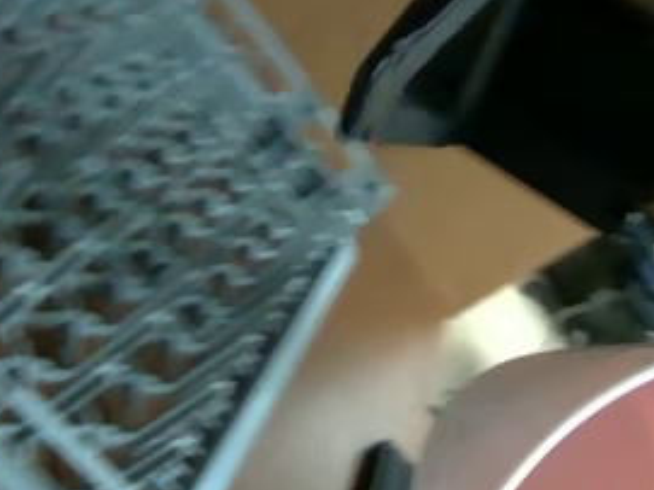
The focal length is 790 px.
Question: checking depth order, point [387, 331] or point [22, 331] nearer the camera?
Answer: Point [22, 331]

Question: Distance to point [365, 44] exceeds distance to point [141, 162] by how much?
Answer: Roughly 10.6 in

Question: I want to know how far point [109, 107] is from the camera.
Answer: Roughly 25.7 in

